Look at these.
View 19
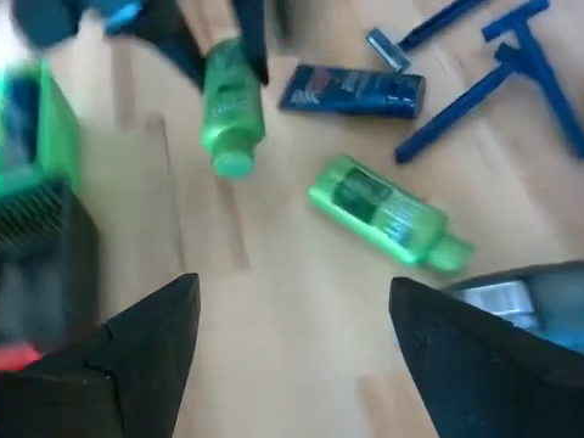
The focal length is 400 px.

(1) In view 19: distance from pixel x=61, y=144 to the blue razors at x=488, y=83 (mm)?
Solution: 327
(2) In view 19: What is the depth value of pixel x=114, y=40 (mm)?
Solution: 406
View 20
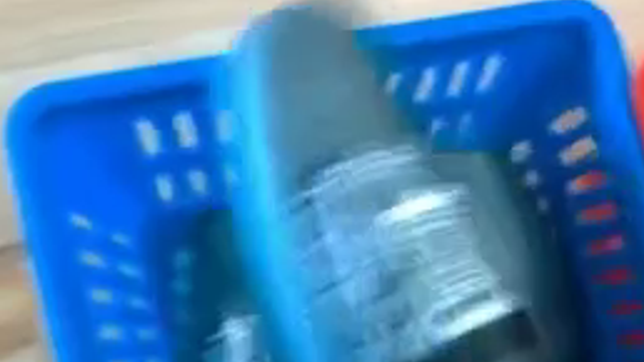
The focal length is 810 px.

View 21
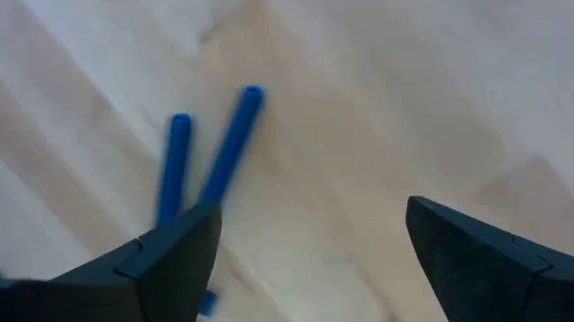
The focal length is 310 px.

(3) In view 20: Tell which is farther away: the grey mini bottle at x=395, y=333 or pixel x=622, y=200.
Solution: pixel x=622, y=200
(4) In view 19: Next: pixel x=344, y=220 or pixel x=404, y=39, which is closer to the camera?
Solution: pixel x=344, y=220
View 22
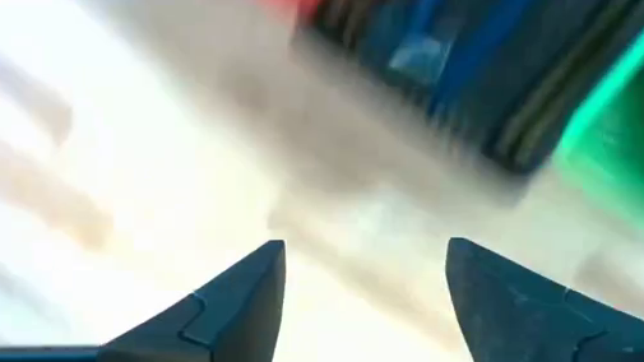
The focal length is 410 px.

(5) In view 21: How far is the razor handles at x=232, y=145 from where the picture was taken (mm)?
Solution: 136
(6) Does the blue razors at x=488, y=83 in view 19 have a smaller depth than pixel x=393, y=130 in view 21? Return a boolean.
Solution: False
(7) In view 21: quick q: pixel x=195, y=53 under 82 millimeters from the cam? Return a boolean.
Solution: False
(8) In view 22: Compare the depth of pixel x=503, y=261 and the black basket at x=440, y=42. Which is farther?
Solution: black basket at x=440, y=42
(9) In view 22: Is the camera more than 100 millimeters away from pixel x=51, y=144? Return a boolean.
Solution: True
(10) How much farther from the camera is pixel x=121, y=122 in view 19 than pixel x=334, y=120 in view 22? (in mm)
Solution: 135
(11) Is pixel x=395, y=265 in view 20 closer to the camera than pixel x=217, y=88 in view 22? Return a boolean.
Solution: True
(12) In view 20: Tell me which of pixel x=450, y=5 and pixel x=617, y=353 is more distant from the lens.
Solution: pixel x=450, y=5
